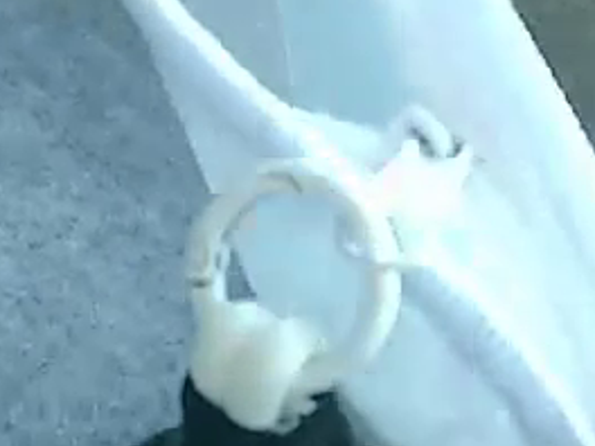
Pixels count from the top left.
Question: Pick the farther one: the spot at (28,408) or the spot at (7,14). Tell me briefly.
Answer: Looks like the spot at (7,14).

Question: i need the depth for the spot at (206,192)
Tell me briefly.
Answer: The spot at (206,192) sits about 40.8 cm away.

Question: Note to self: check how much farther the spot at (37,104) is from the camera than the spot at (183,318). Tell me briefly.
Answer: Something like 9.0 cm.

